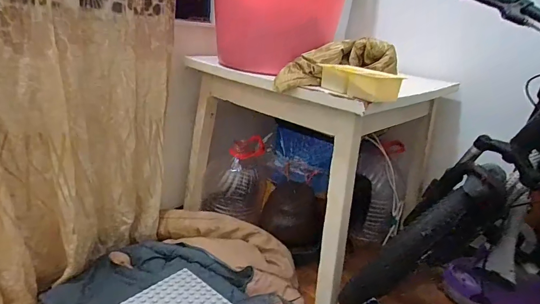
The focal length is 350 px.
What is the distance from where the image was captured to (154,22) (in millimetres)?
962

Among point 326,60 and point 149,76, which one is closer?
point 326,60

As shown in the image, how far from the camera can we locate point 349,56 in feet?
3.03

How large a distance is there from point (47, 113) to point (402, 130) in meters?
1.14

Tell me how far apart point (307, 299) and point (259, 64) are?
750 mm

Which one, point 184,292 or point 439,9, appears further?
point 439,9

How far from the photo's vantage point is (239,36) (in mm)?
968

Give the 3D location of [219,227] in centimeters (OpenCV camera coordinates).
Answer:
(-17.1, 25.6, 117.4)

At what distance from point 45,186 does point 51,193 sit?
0.083 ft

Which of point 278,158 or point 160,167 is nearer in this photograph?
point 160,167

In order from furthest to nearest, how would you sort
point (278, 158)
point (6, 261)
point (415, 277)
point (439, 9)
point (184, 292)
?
point (278, 158)
point (415, 277)
point (439, 9)
point (6, 261)
point (184, 292)

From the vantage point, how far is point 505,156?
0.79 m

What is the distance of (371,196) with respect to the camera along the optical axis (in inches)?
52.40

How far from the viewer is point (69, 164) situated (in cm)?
87.4

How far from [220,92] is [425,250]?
870 mm

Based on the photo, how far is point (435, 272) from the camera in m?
1.19

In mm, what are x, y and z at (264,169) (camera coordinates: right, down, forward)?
(-24, 70, 1425)

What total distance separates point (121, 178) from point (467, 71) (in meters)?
1.13

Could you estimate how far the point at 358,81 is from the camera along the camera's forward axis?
2.529ft

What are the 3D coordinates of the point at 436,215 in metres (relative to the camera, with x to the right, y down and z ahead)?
(0.537, 0.204, 1.124)

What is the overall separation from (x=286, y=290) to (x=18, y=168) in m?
0.77

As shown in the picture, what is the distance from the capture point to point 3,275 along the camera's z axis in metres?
0.84

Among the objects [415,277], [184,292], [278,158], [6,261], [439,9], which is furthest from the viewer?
[278,158]
